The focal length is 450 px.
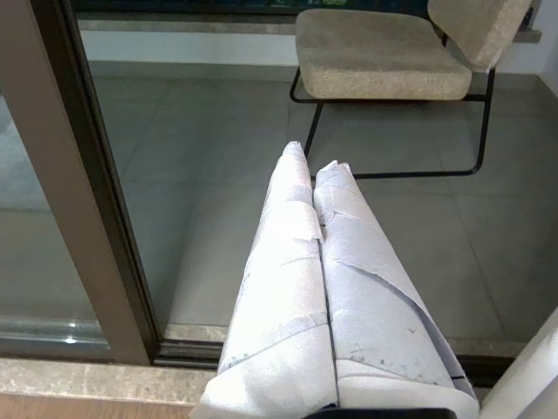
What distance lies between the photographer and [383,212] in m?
1.486

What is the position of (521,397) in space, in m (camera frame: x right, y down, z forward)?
(0.370, 0.286, 0.681)

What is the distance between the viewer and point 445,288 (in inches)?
49.96

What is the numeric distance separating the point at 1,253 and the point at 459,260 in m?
1.356

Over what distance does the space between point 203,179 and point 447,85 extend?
0.870 metres

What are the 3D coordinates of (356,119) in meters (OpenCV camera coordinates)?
(0.323, -0.367, 1.879)

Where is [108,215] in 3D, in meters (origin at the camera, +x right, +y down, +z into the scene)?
(-0.295, 0.012, 0.779)

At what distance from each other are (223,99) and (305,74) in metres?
0.592

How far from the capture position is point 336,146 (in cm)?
175.7

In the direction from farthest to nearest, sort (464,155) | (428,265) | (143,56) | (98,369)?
(143,56) → (464,155) → (428,265) → (98,369)

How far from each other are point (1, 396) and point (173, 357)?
380 millimetres

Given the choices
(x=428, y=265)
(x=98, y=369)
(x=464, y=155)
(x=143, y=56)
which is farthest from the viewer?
(x=143, y=56)

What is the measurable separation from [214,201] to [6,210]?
2.184 ft

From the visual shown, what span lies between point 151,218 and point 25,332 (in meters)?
0.522

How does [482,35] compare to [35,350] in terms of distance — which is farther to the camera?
[482,35]

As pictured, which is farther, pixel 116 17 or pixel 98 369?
pixel 116 17

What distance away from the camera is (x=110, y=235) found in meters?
0.791

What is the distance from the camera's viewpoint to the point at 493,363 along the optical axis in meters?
1.069

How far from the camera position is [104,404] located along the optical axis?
3.185ft

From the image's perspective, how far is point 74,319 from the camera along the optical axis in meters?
1.107

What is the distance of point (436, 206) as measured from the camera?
150.7 centimetres

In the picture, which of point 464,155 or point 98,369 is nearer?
point 98,369

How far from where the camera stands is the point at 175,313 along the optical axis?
120.6 cm
